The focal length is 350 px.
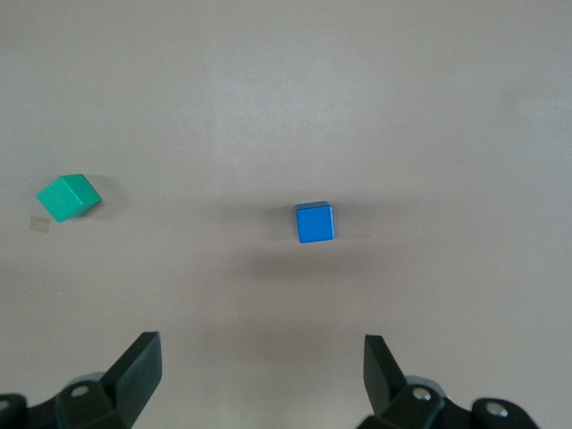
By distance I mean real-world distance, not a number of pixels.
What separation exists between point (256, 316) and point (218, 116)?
1.054 feet

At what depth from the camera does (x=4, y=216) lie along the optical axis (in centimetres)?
53.7

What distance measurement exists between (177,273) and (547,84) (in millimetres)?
624

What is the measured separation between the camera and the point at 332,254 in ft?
1.792

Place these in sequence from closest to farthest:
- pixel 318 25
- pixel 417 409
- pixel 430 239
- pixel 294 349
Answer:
pixel 417 409, pixel 318 25, pixel 430 239, pixel 294 349

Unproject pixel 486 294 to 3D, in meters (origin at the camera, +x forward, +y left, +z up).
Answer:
(0.558, -0.323, -0.128)

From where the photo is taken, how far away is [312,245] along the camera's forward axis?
544mm

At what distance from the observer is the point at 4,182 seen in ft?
1.728

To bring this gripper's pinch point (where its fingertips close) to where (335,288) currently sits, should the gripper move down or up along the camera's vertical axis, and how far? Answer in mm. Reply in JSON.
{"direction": "down", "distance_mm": 57}

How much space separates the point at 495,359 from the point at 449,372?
3.17 inches

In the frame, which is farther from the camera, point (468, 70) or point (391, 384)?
point (468, 70)

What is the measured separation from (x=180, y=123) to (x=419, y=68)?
357mm

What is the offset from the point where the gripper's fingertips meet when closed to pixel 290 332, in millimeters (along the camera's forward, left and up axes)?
(408, -14, -133)

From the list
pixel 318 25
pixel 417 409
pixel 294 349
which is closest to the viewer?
pixel 417 409

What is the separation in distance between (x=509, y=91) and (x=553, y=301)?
346mm

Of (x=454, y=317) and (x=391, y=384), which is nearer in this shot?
(x=391, y=384)

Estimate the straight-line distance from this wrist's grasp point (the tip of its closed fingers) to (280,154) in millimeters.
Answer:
385

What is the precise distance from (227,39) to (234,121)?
0.113 meters

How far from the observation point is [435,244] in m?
0.543

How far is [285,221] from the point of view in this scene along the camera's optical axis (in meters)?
0.537

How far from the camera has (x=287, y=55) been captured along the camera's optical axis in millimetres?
491

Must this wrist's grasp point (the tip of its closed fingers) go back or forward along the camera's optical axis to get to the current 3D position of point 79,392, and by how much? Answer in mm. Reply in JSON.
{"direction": "back", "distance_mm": 59}

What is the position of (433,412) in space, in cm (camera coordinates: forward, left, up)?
(9.7, -4.1, -5.5)

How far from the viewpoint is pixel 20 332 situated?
1.884 feet

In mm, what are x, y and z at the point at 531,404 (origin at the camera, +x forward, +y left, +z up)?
(597, -423, -328)

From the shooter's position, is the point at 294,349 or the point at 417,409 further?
the point at 294,349

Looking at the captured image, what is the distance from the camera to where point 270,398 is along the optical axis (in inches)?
23.46
